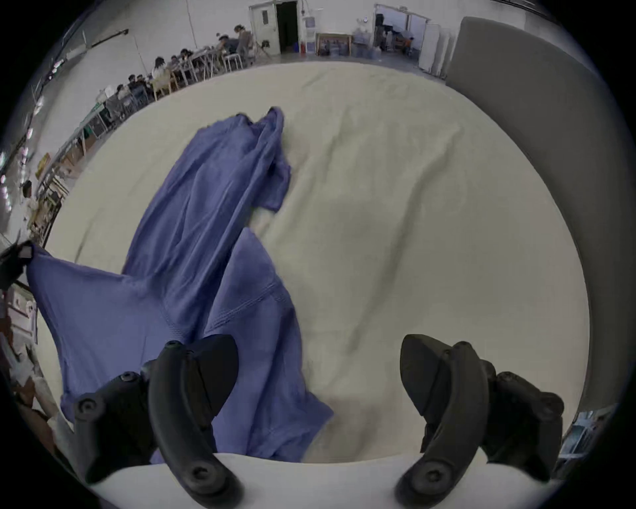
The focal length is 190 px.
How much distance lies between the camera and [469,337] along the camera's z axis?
118 mm

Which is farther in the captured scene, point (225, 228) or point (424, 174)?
point (424, 174)

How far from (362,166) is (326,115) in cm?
14.3

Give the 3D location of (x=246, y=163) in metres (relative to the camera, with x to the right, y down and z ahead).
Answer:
(-0.077, -0.098, 0.180)

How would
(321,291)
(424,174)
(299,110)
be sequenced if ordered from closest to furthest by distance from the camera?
(321,291)
(424,174)
(299,110)

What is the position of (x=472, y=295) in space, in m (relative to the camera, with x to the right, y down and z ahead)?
(0.142, 0.037, 0.132)

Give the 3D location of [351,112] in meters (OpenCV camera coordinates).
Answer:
(0.059, -0.246, 0.261)

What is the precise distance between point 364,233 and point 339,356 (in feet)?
0.330

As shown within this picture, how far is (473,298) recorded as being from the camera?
0.431 ft

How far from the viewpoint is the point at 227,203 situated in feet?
0.544

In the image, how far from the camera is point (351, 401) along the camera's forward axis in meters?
0.107

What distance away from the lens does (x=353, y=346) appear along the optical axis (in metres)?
0.121

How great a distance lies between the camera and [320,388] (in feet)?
0.366

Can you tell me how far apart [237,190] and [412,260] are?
0.177 m

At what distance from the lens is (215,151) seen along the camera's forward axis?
0.703ft

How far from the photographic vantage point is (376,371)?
0.112m

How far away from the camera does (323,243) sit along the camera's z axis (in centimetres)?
15.4

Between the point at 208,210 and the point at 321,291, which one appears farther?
the point at 208,210

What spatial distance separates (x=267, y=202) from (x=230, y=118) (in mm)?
226

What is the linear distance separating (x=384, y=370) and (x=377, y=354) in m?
0.014

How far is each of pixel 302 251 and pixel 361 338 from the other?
8.1 cm

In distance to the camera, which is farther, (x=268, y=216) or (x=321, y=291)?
(x=268, y=216)

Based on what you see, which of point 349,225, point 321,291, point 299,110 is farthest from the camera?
point 299,110
